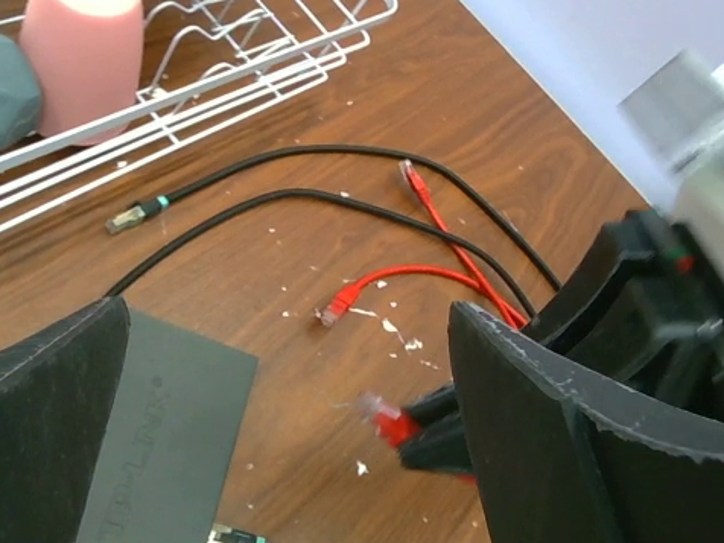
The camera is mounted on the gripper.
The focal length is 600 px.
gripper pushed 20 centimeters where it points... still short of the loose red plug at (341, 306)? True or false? False.
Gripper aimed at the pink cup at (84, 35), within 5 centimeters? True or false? False.
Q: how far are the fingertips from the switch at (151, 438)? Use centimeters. 21 centimeters.
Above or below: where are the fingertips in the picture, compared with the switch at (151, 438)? Above.
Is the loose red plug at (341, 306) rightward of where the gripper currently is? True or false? True.
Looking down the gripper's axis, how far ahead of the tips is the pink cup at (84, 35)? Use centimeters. 21 centimeters.
